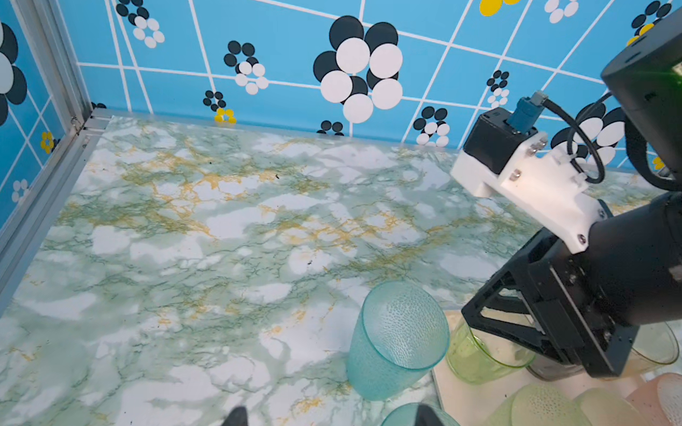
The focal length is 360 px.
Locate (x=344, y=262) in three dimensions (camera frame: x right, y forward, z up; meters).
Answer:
(0.005, 0.487, -0.061)

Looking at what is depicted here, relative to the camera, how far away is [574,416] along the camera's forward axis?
12.15 inches

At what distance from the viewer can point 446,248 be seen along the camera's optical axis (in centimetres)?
53.8

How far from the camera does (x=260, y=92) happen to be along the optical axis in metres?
0.62

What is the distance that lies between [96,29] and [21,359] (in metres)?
0.44

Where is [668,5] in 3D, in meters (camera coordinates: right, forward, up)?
(0.526, 0.600, 0.313)

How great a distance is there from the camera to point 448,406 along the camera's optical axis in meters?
0.39

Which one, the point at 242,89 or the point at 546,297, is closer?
the point at 546,297

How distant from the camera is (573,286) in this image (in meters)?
0.20

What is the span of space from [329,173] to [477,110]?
31.7 cm

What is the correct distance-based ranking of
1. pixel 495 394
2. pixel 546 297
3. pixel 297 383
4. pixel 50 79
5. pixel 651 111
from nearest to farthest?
pixel 651 111 < pixel 546 297 < pixel 297 383 < pixel 495 394 < pixel 50 79

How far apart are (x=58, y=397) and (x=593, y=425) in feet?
1.60

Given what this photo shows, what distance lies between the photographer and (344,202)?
557 millimetres

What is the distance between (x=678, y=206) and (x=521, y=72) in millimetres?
547

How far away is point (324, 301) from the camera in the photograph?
17.48 inches

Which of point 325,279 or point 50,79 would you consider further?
point 50,79

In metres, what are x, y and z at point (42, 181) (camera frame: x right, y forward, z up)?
(-0.442, 0.520, 0.045)

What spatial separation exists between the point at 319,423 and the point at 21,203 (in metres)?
0.49

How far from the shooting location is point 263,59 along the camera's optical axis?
1.920 ft

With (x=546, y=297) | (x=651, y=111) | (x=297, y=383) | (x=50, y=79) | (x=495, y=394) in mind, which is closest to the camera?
(x=651, y=111)

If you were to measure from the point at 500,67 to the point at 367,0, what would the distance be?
10.43 inches

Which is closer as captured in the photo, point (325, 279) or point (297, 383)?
point (297, 383)

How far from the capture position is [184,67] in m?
0.58
